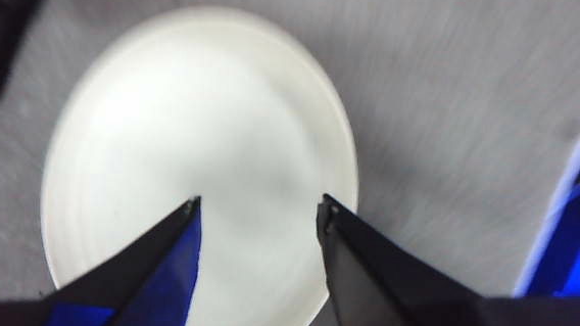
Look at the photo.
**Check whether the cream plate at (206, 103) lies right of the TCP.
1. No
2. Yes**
1

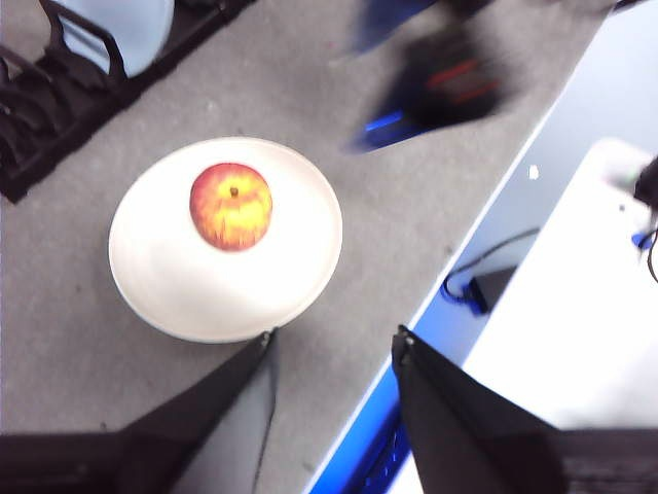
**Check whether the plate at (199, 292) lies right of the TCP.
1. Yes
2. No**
2

